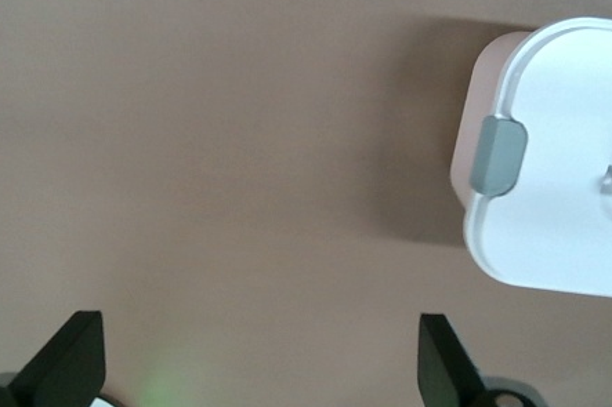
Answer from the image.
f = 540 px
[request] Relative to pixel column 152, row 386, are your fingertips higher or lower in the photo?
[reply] higher
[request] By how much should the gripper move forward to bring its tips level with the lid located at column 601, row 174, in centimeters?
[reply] about 28.0 centimeters
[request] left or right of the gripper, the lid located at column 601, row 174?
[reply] right
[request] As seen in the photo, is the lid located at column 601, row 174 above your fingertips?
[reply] yes
